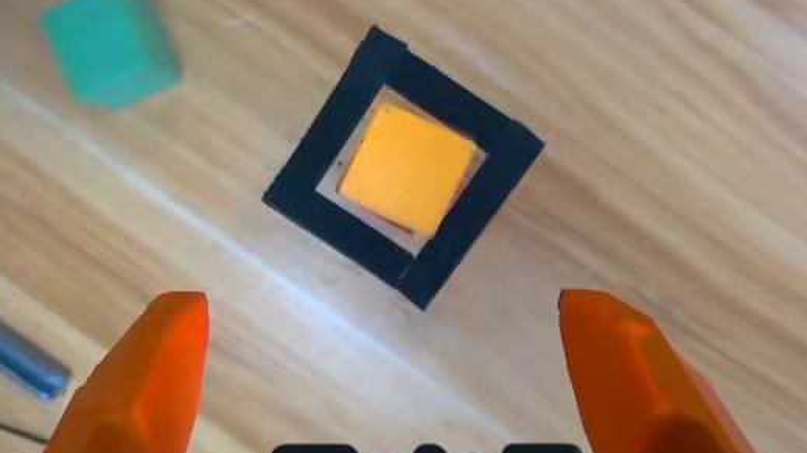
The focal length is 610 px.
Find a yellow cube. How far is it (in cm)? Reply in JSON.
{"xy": [411, 164], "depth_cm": 22.6}
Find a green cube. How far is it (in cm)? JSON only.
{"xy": [106, 35], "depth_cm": 27.1}
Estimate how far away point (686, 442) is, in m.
0.099
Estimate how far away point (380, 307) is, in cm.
31.8
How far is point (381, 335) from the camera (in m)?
0.320
